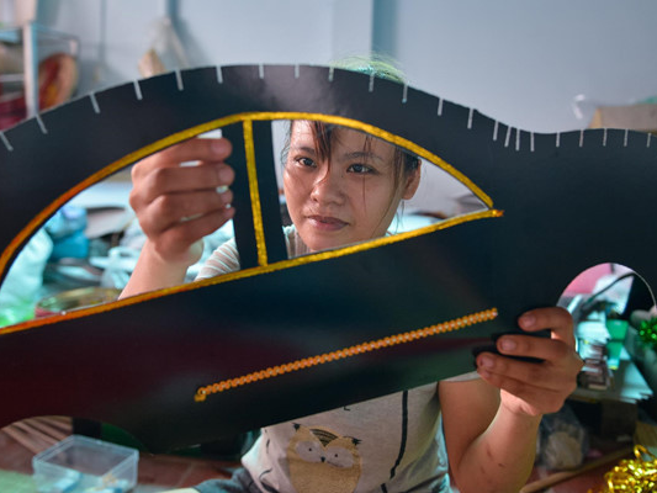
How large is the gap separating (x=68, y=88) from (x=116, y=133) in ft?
9.78

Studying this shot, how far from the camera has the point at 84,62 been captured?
3.19 metres

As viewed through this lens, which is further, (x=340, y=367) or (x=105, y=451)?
(x=105, y=451)

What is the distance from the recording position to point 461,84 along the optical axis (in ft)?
8.46

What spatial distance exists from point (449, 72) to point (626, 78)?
0.79m

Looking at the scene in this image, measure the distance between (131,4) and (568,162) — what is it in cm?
326

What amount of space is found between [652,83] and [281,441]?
2435 mm

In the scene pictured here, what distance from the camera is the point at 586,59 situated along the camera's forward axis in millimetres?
2438

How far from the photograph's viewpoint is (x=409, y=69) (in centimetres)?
261

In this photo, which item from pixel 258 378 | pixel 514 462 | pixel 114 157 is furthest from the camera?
pixel 514 462

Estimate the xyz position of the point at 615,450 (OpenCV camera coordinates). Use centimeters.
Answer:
(79, 56, 145)

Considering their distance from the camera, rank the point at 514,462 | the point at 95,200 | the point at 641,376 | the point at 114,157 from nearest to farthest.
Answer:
the point at 114,157 < the point at 514,462 < the point at 641,376 < the point at 95,200

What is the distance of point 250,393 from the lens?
19.2 inches

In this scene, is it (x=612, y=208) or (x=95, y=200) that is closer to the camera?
(x=612, y=208)

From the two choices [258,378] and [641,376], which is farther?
[641,376]

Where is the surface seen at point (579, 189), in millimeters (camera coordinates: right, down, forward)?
(239, -55, 502)

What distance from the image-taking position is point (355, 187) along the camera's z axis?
0.52 m

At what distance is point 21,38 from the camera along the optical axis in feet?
9.70

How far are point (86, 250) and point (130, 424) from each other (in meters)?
2.17

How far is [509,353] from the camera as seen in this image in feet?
1.74

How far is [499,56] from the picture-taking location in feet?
8.23

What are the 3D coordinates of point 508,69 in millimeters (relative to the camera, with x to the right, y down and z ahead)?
(861, -847, 2515)

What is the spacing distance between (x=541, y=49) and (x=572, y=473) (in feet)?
6.27
